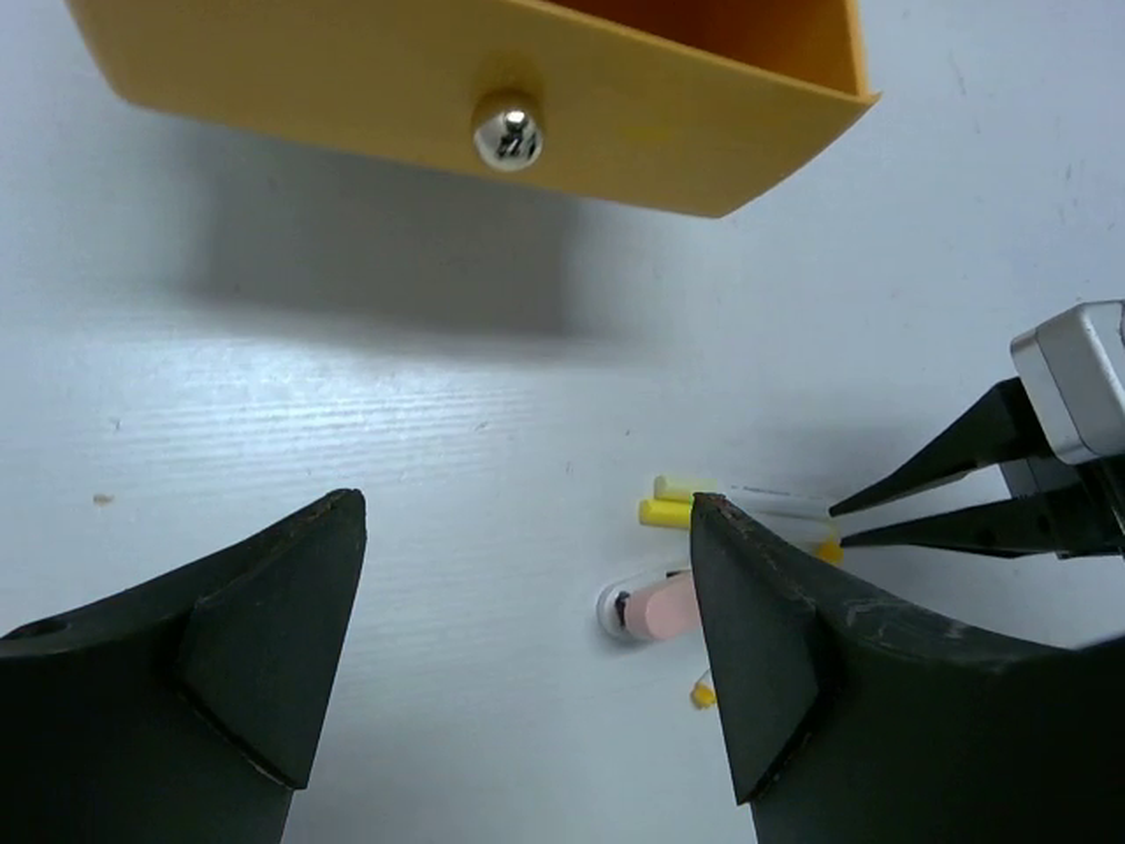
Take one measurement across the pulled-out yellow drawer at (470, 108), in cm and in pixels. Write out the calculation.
Real span ≈ 21.4 cm
Edges: (153, 108), (865, 108)
Span in the image = 865 − 153 = 712 px
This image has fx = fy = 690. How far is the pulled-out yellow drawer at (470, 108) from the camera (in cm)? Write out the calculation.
Depth = focal length × real span ÷ span in the image = 690 × 21.4 ÷ 712 = 20.7 cm
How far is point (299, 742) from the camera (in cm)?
11.2
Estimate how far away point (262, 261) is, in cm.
30.4
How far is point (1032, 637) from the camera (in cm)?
45.3
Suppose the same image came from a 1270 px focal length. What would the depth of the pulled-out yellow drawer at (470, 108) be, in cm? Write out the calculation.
Depth = focal length × real span ÷ span in the image = 1270 × 21.4 ÷ 712 = 38.2 cm
